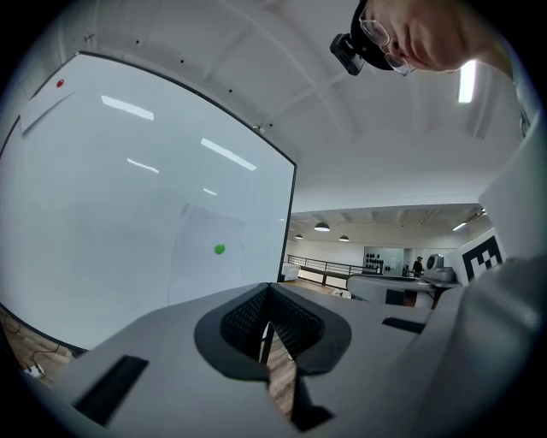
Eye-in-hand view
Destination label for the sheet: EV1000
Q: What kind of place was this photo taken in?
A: It is a large indoor room with a white ceiling, bright lights and a railing in the background.
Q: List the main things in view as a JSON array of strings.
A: ["whiteboard", "paper sheets", "green magnet", "red magnet", "gripper", "person wearing glasses", "ceiling lights", "railing", "black and white marker"]
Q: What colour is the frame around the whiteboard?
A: Black
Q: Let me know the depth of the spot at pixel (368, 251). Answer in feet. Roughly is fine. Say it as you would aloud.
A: twenty feet
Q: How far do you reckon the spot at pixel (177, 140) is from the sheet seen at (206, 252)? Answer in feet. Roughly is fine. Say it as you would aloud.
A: one foot
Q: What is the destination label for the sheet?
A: The destination label for the sheet is EV1000.
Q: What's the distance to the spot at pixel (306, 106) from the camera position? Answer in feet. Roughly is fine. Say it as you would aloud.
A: six feet
